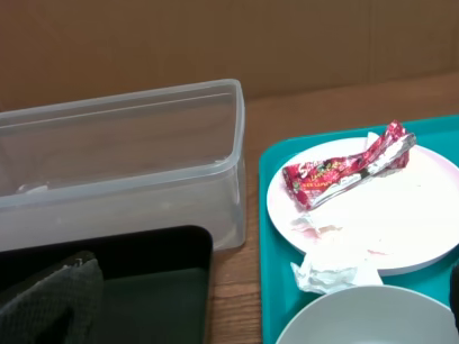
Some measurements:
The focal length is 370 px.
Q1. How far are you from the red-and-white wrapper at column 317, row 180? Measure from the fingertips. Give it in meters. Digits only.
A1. 0.257

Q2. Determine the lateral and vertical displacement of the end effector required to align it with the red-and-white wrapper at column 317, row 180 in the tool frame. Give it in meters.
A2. right by 0.039, down by 0.113

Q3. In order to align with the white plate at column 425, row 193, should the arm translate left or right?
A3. right

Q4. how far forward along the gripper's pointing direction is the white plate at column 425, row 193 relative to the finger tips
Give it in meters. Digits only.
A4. 0.220

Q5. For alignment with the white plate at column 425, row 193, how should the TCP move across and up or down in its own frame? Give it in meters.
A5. right by 0.141, down by 0.124

